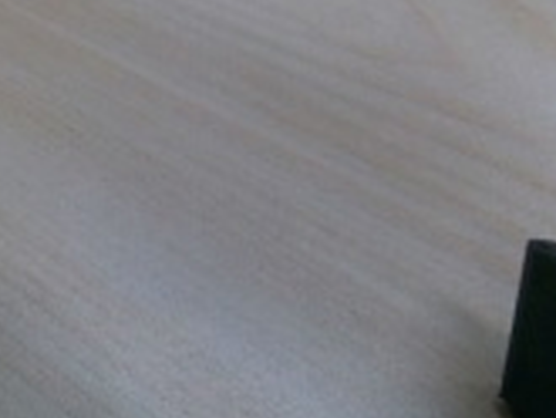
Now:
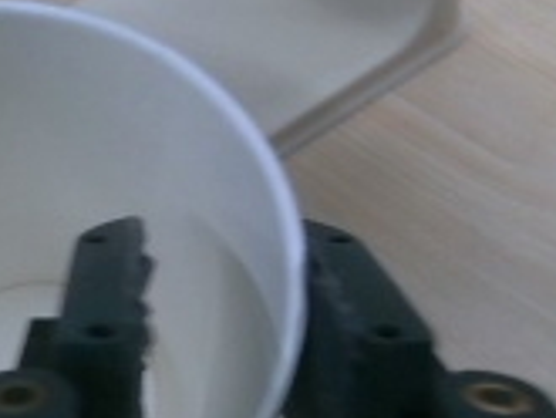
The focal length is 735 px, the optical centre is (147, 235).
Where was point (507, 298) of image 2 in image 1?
[100, 61]
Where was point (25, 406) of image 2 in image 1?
on the gripper
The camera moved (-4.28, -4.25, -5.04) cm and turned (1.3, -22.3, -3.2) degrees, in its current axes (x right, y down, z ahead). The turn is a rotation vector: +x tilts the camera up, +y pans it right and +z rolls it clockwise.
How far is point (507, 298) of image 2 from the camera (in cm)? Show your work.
Same point in image 1: (100, 61)
Lens distortion: small
Without the rotation = (100, 61) rotated by (-1.3, 22.3, 3.2) degrees = (404, 75)
Disparity in y = 75 - 298 = -223 px
Pixels from centre = 75 - 235 = -160 px
Depth = (focal length * move down - pixels from centre * move ahead) / disparity = (735 * (-4.25) - (-160) * (-5.04)) / (-223) = (-3123.75 - 806.4) / (-223) = -3930.15 / (-223) = 17.6 cm
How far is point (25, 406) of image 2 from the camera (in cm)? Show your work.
Same point in image 1: it moves with the camera, so can't triangulate
Depth: about 7.0 cm
